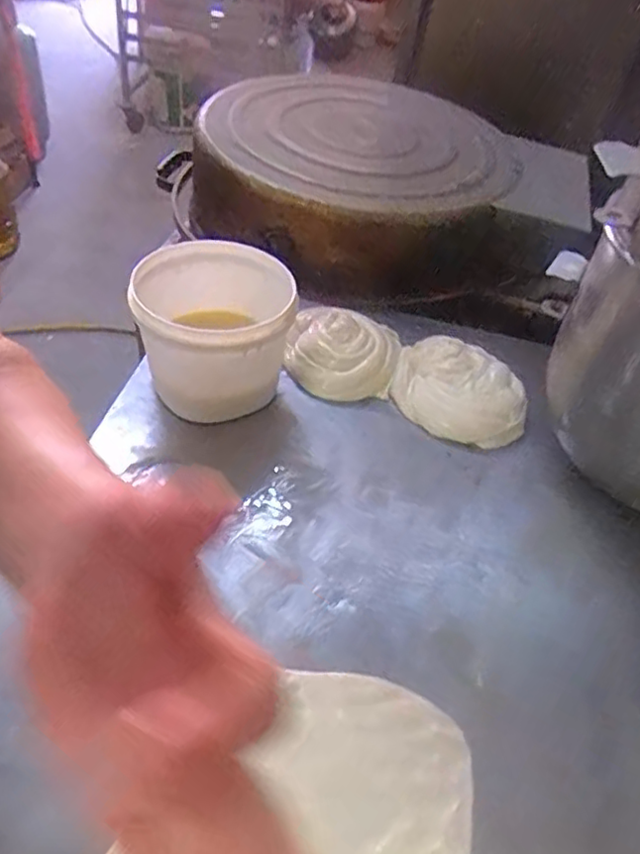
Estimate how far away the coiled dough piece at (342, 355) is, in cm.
89.2
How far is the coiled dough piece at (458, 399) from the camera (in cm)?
88.2
